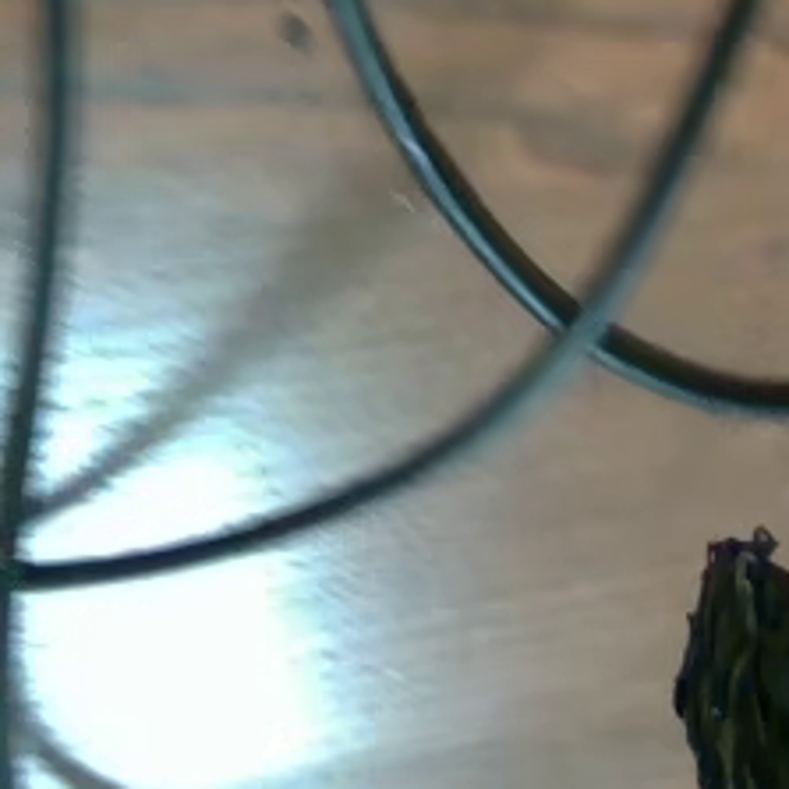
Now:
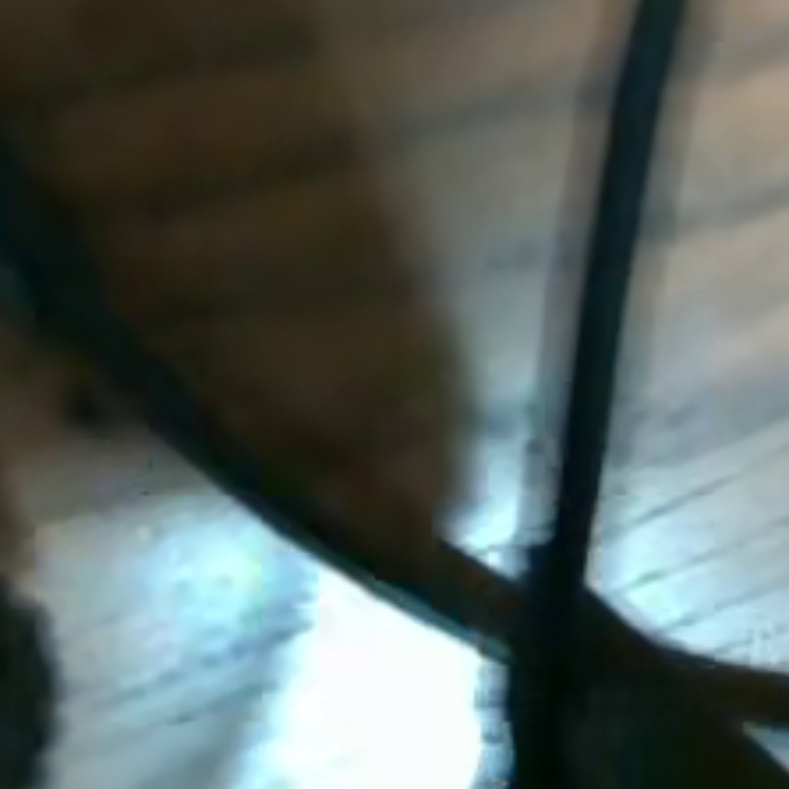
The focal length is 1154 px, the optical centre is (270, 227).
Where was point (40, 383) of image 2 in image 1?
[273, 12]
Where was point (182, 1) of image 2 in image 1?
out of view
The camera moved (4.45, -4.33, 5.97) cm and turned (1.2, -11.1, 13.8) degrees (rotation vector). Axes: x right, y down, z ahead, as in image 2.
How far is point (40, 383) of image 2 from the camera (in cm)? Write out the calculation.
In image 1: (273, 12)
Lens distortion: small
Without the rotation = (273, 12) rotated by (-1.2, 11.1, -13.8) degrees = (447, 12)
Parallax in x = 447 - 40 = 407 px
Pixels from centre = 447 - 270 = 177 px
Depth = (focal length * move right - pixels from centre * move ahead) / parallax = (1154 * 4.45 - 177 * 5.97) / 407 = (5135.3 - 1056.69) / 407 = 4078.61 / 407 = 10.0 cm
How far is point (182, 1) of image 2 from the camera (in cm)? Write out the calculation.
In image 1: out of view, so can't triangulate
Estimated depth ≈ 9.3 cm
